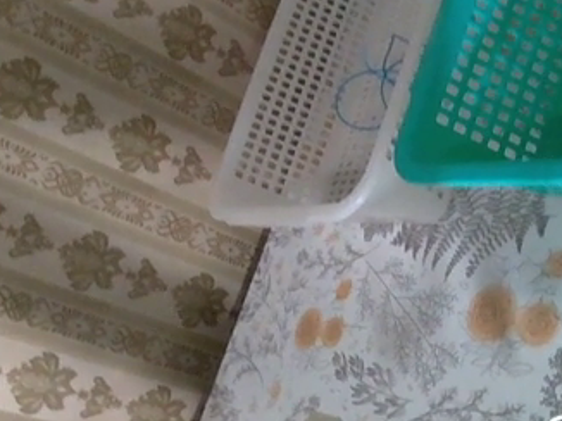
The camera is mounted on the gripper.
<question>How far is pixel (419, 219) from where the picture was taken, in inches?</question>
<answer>Approx. 20.3in.</answer>
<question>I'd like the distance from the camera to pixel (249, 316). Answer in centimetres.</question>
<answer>Approx. 72.7cm.</answer>
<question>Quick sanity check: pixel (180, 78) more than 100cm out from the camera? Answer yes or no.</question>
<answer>No.</answer>
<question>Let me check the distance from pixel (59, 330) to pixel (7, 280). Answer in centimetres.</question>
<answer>Approx. 7.6cm.</answer>
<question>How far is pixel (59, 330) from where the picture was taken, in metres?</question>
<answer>Approx. 0.734m.</answer>
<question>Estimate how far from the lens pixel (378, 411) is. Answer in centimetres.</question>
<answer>Approx. 50.1cm.</answer>
